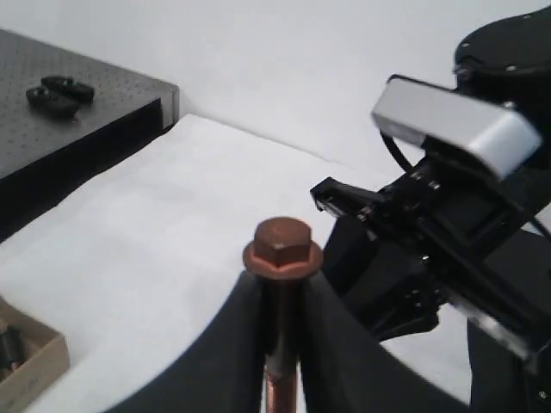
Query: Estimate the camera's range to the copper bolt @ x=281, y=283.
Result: As far as I can tell, the copper bolt @ x=281, y=283 is 10 cm from the camera.
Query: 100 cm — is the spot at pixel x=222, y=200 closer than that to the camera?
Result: yes
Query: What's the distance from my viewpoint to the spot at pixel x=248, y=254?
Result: As far as I can tell, the spot at pixel x=248, y=254 is 10 cm from the camera.
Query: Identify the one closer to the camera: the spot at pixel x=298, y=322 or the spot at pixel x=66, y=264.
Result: Depth-wise, of the spot at pixel x=298, y=322 and the spot at pixel x=66, y=264, the nearer is the spot at pixel x=298, y=322.
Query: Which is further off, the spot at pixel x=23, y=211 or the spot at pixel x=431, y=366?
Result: Between the spot at pixel x=23, y=211 and the spot at pixel x=431, y=366, the more distant from the lens is the spot at pixel x=23, y=211.
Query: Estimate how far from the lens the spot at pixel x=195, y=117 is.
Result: The spot at pixel x=195, y=117 has a depth from the camera of 91 cm.
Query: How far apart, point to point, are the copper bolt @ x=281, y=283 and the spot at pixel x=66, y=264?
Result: The spot at pixel x=66, y=264 lies at a distance from the copper bolt @ x=281, y=283 of about 53 cm.
